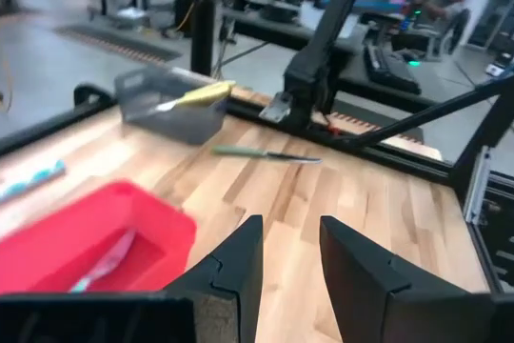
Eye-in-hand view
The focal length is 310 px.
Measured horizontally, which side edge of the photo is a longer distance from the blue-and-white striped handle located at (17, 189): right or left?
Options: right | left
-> right
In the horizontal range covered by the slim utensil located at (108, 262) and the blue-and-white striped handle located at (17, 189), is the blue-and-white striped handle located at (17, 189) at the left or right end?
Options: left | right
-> left
